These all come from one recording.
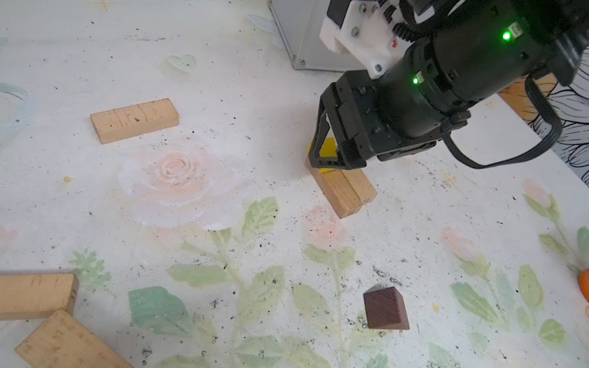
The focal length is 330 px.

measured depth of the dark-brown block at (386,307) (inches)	10.8
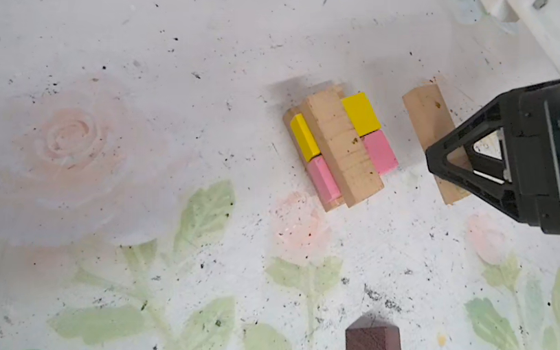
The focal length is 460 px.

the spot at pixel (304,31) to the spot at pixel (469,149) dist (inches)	6.8
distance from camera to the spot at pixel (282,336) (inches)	12.2
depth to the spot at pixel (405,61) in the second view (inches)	15.7
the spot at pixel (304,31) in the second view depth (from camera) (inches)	15.1
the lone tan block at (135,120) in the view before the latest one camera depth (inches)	12.7
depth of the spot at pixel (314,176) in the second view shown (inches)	12.8
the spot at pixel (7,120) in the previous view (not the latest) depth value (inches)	11.9
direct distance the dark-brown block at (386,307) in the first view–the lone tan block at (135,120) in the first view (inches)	11.1
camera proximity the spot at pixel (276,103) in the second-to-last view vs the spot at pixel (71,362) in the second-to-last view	spot at pixel (71,362) in the second-to-last view
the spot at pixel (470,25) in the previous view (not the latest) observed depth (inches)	7.7
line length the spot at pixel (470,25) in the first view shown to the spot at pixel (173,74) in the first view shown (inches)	12.5
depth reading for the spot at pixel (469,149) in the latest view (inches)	11.2
